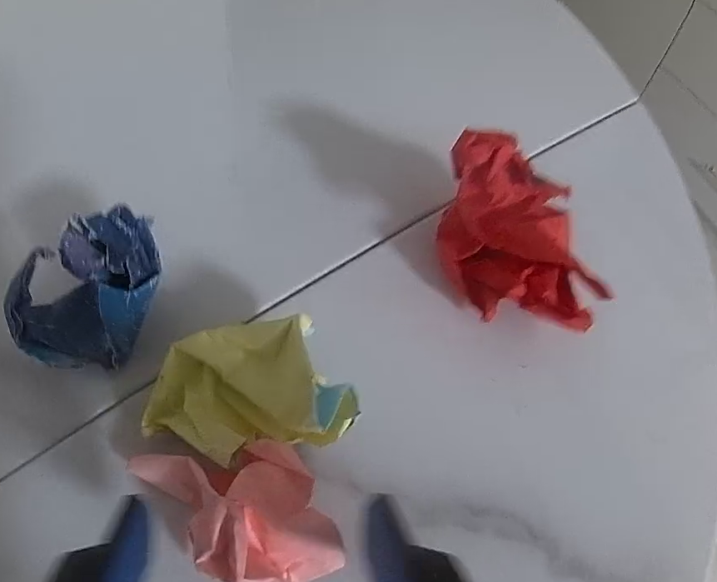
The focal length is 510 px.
How far is the surface at 237,448 away from the surface at 62,484? Estimated: 2 inches.
Can the camera see the pink paper wad right now? (yes/no) Yes
How far off is the yellow wad from whoever took this picture? Close to 5 inches.
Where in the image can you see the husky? I can't spot any husky.
